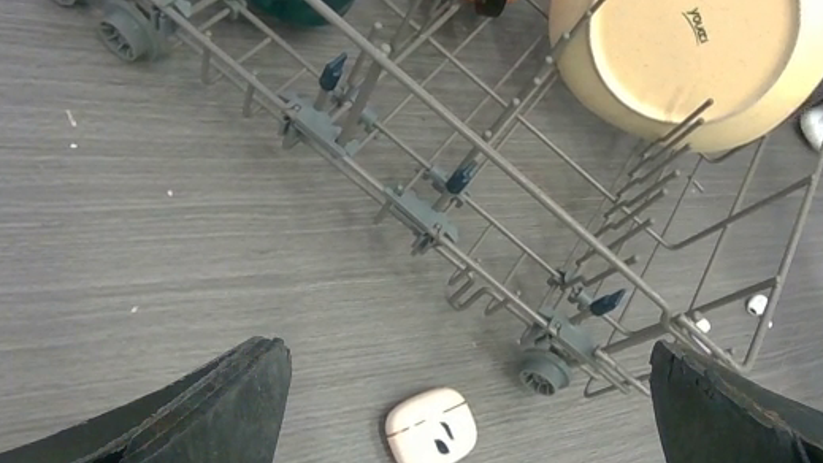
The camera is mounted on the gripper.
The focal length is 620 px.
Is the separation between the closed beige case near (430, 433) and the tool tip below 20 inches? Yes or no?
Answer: Yes
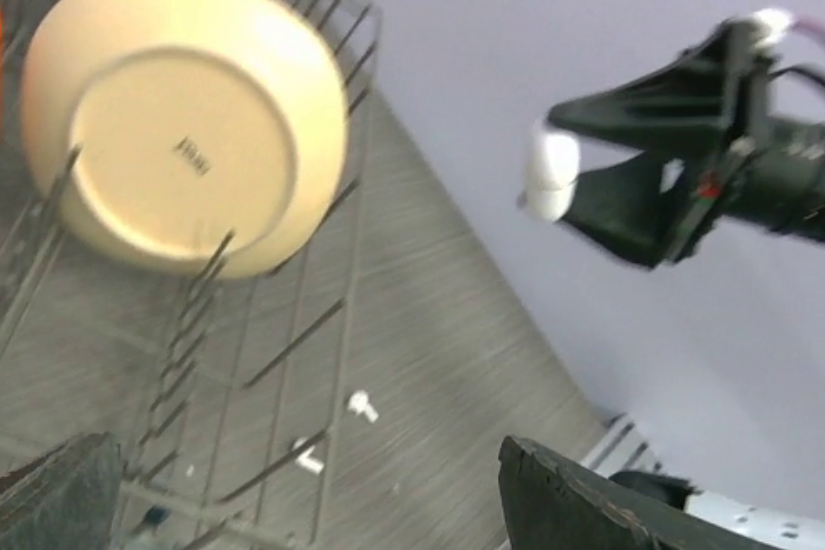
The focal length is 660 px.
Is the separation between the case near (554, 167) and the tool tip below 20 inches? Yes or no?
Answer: Yes
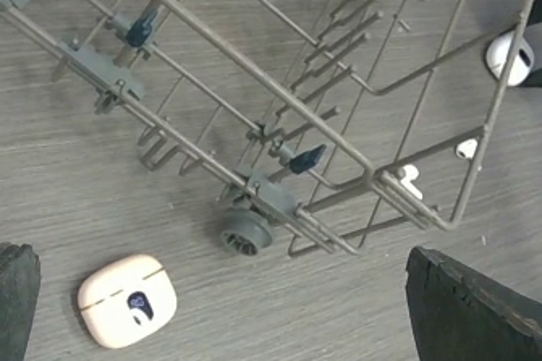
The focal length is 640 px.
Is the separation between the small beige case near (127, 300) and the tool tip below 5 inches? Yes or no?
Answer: No
